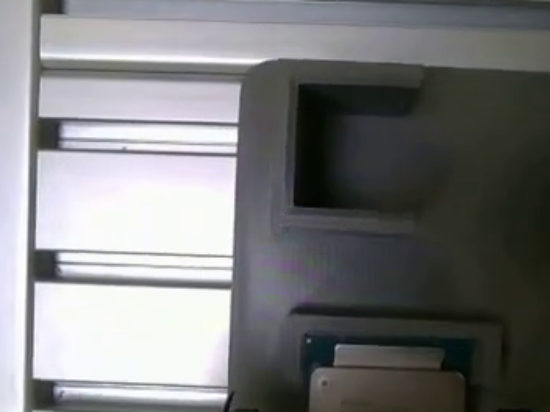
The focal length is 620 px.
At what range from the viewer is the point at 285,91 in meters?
0.141

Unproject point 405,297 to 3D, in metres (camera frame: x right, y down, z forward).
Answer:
(0.037, 0.026, 0.173)

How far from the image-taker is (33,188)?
0.194 m

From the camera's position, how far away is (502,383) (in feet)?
0.559

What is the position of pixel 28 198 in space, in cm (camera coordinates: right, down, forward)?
(-7.4, -0.2, 19.3)

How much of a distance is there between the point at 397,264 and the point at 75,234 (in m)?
0.097

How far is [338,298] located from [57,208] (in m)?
0.089

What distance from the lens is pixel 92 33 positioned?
192mm

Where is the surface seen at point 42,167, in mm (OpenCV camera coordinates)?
(-69, -11, 192)

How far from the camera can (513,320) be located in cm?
17.0

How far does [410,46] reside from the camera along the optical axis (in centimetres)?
18.1

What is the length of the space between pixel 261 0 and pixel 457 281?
0.101 m

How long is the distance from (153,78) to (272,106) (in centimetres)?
3.8

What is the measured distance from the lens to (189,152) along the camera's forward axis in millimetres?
189

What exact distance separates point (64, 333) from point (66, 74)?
0.256 ft

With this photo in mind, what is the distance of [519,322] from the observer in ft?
0.559

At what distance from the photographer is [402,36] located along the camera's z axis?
0.594 ft

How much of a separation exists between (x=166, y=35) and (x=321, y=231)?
7.5cm
